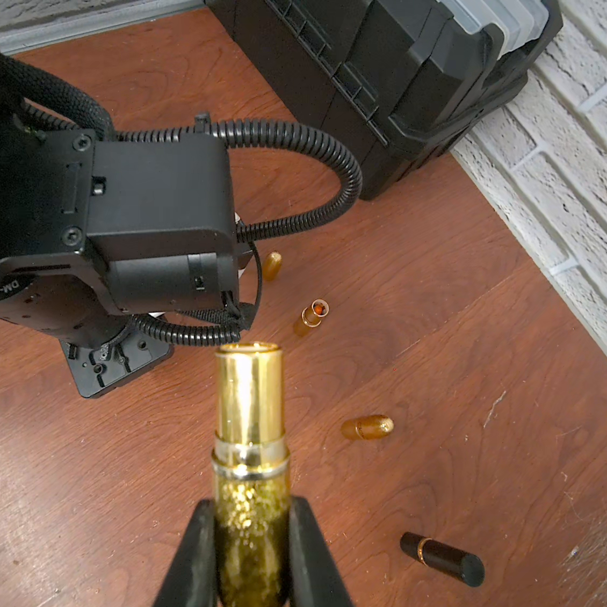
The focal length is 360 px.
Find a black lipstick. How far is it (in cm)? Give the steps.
Location: (441, 558)
Edges: (402, 537), (484, 576)
Size in pixels = sqrt((484 - 402)^2 + (576 - 537)^2) = 91 px
Physical size: about 7.4 cm
Distance = focal length * physical size / size in pixels = 360 * 7.4 / 91 = 29.3 cm
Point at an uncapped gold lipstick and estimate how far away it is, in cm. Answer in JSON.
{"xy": [311, 316], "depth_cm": 34.2}
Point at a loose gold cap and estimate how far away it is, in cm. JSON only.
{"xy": [367, 428], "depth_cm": 31.2}
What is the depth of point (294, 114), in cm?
47.0
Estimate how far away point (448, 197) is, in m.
0.480
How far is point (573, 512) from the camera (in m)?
0.378
